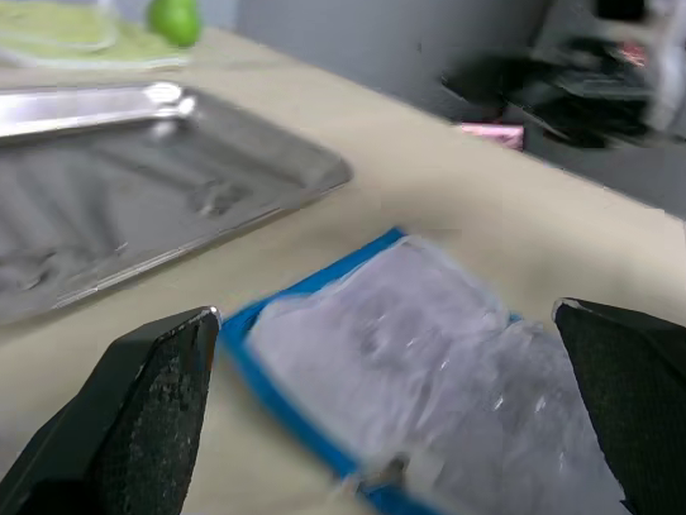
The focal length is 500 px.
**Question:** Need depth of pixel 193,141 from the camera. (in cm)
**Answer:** Roughly 42.2 cm from the viewpoint.

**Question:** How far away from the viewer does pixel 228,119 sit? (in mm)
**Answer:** That's 449 mm.

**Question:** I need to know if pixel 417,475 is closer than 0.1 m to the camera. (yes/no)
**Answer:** no

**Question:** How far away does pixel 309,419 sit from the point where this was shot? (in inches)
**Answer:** Maybe 7.4 in.

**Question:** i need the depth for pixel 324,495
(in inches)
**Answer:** 6.5 in or so.

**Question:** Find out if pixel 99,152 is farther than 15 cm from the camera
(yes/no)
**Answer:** yes

